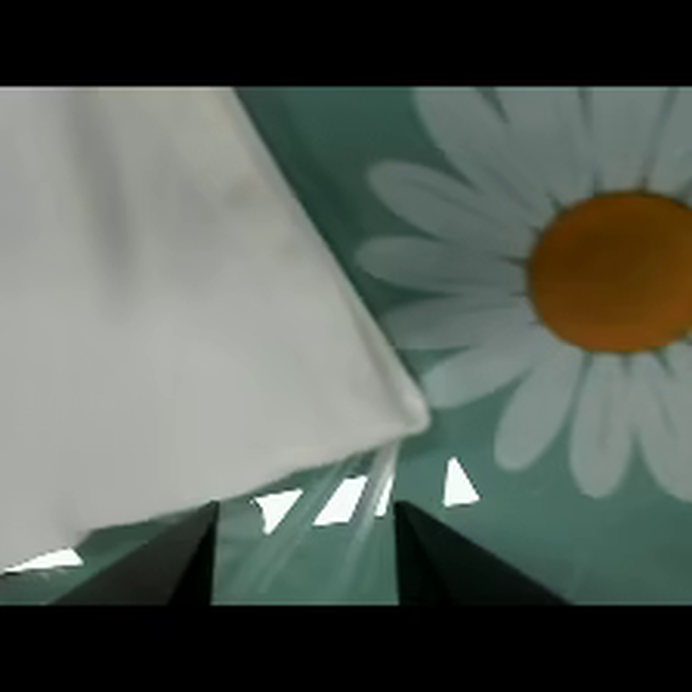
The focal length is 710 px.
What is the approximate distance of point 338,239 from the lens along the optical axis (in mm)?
195

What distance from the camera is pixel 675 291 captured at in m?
0.164

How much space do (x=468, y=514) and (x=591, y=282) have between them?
0.302 ft

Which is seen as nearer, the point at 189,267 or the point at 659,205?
the point at 659,205

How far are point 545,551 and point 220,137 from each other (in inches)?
6.28

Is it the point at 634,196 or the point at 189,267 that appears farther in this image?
the point at 189,267

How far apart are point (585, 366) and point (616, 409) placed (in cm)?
1.5

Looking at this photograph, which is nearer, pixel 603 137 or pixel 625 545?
pixel 603 137

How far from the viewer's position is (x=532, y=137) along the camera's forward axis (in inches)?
6.26

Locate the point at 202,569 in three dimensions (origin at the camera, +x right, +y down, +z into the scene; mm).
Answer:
(-24, 46, 174)

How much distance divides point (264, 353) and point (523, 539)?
0.102 m

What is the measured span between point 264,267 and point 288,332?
22 millimetres

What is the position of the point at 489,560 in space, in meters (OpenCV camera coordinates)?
(0.041, 0.038, 0.152)

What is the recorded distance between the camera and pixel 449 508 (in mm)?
235

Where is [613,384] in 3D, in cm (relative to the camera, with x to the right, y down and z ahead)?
(8.1, 0.0, 18.4)

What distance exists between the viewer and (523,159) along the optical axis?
16.2 cm

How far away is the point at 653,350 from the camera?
0.174 meters

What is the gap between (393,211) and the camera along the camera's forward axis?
0.183 meters

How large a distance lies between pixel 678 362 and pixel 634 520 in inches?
2.14

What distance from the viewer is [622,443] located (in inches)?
7.56

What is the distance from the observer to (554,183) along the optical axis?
0.162m
